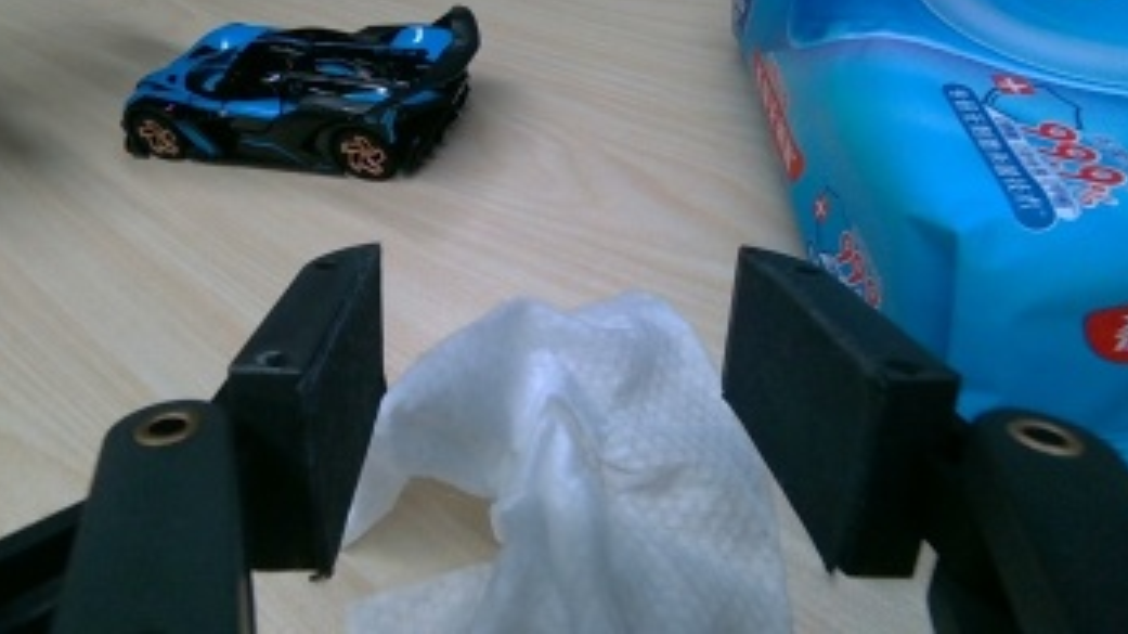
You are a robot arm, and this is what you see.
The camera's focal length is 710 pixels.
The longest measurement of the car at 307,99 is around 130 mm.
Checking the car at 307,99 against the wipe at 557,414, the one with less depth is the wipe.
